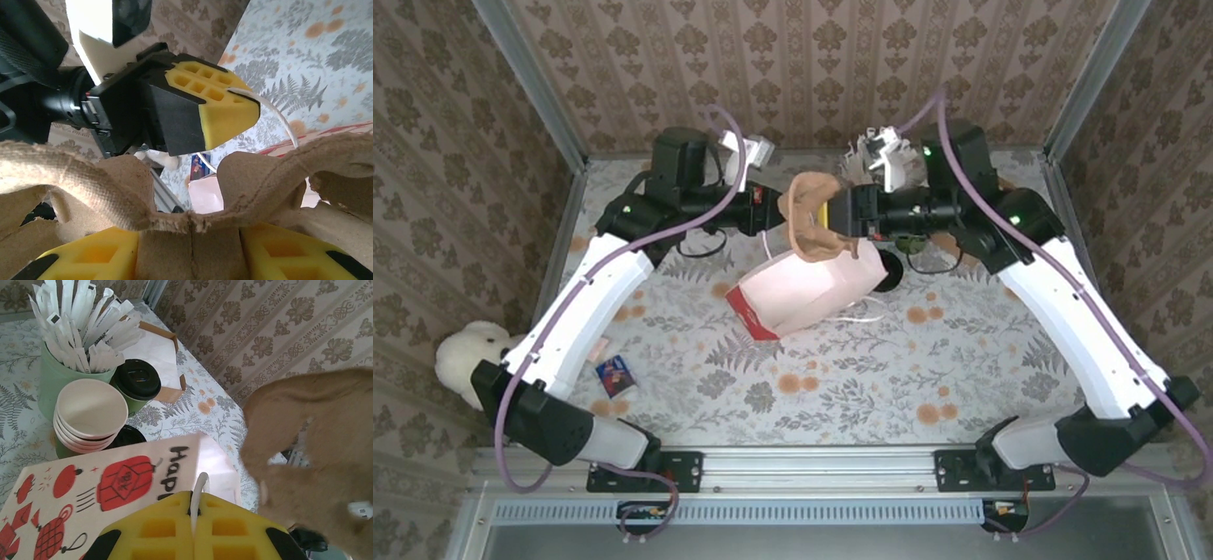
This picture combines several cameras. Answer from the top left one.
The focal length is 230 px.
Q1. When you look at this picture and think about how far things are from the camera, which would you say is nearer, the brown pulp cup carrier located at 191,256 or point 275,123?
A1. the brown pulp cup carrier located at 191,256

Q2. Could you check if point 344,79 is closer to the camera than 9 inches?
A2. nope

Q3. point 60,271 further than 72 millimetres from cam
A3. nope

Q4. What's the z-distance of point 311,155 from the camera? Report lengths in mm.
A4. 64 millimetres

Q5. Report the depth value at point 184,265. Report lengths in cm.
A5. 6.7 centimetres

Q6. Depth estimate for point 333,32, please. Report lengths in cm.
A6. 48.3 centimetres

